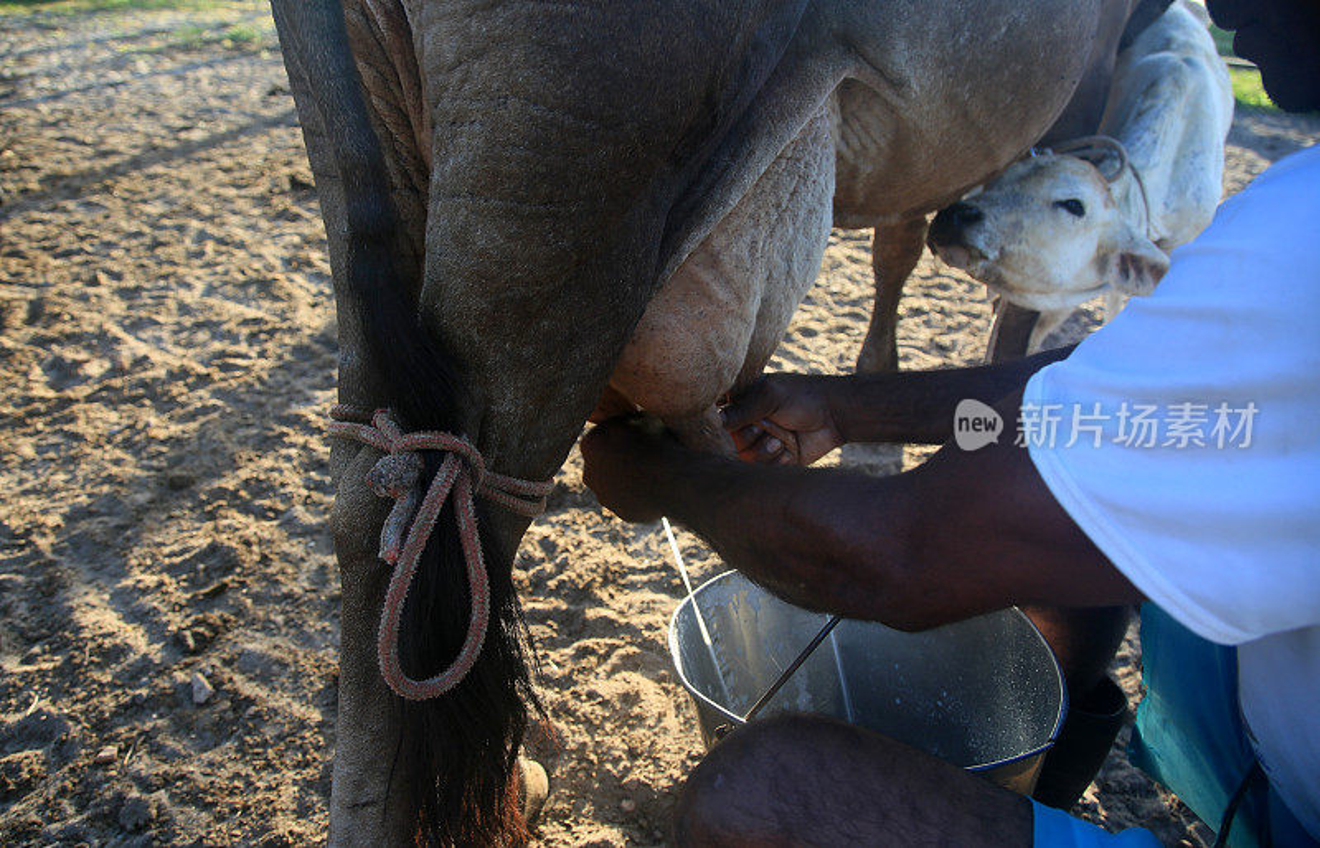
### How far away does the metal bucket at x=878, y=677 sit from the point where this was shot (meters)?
Around 1.035 m.

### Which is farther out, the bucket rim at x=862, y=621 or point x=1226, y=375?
Farther: the bucket rim at x=862, y=621

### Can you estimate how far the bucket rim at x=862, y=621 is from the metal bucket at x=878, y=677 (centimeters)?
Just about 27.2 cm.

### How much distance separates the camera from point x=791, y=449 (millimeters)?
Around 1034 mm.

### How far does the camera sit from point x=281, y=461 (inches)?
Point x=281, y=461 sits about 50.4 in away.

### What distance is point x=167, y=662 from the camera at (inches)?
40.4 in or so.

